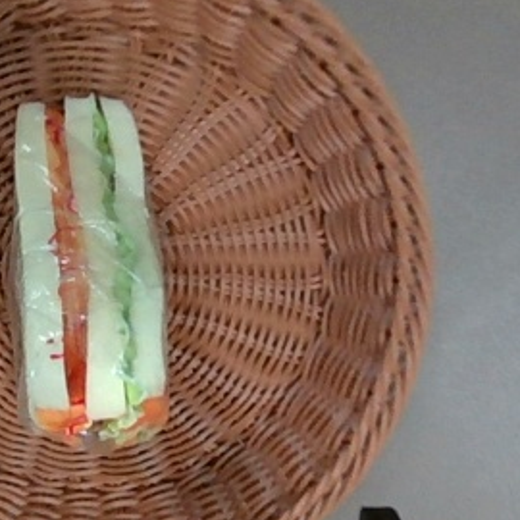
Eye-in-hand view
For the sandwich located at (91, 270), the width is 5.7 centimeters.
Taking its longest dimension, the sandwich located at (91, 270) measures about 14.9 centimeters.
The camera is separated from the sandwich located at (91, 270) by 29.3 centimeters.
